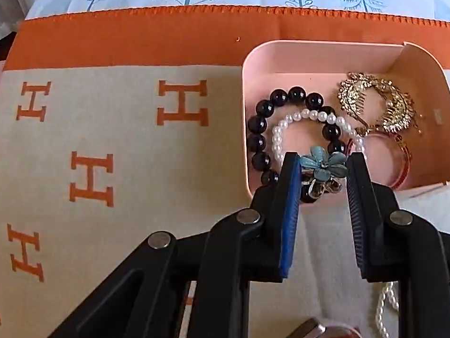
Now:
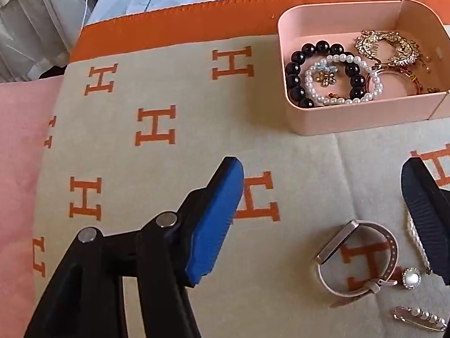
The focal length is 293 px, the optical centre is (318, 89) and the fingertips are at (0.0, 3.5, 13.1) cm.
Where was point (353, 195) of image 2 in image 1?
[319, 287]
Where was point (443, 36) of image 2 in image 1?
[445, 96]
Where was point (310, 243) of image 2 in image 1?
[271, 330]
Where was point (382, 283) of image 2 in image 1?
out of view
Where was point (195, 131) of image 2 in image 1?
[136, 194]
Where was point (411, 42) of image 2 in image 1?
[406, 95]
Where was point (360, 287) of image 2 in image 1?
out of view
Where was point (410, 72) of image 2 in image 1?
[400, 138]
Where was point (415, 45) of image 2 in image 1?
[409, 100]
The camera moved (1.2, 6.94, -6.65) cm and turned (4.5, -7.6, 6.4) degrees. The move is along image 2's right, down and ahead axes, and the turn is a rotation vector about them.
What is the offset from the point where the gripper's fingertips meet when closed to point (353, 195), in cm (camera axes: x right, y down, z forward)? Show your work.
In image 1: (319, 287)
Lens distortion: too large to triangulate
Depth by eye ≈ 23.4 cm
Right of the camera ≈ 2.9 cm
Down from the camera ≈ 9.0 cm
Offset = (right, down, depth) - fingertips = (2.9, 9.0, 23.4) - (0.0, 3.5, 13.1) = (2.9, 5.5, 10.3) cm
Between the fingers? no
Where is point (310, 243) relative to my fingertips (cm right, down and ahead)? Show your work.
In image 1: (271, 330)
Lens distortion: too large to triangulate
Depth by eye ≈ 20.8 cm
Right of the camera ≈ -0.7 cm
Down from the camera ≈ 12.1 cm
Offset = (right, down, depth) - fingertips = (-0.7, 12.1, 20.8) - (0.0, 3.5, 13.1) = (-0.7, 8.6, 7.7) cm
Between the fingers? no
